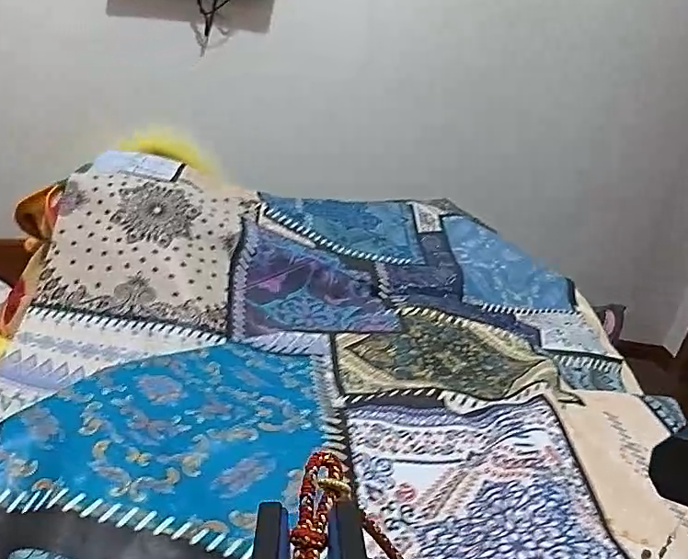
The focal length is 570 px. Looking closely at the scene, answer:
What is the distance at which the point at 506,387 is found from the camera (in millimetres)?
487

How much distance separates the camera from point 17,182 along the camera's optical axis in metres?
1.341

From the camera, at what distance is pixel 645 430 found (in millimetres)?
461

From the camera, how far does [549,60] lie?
5.071 ft

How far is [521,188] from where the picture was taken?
5.651ft

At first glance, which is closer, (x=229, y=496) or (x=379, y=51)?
(x=229, y=496)

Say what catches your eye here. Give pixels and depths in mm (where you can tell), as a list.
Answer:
- patchwork bedspread [173,429]: 339 mm
- red braided cord bracelet [315,531]

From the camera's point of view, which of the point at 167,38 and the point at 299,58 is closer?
the point at 167,38

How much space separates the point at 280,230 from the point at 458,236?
299 mm

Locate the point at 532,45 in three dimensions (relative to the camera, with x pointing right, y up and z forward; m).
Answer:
(0.554, 0.711, 1.519)

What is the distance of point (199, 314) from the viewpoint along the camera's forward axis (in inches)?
22.90

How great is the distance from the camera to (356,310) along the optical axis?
684mm

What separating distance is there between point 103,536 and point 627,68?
1.916m

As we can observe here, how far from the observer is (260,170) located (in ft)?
4.974

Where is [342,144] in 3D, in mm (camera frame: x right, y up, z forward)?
(-1, 375, 1539)

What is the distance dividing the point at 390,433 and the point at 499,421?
0.084m

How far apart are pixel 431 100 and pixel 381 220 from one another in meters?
0.757

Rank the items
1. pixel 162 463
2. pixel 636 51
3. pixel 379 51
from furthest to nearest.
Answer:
pixel 636 51 > pixel 379 51 > pixel 162 463
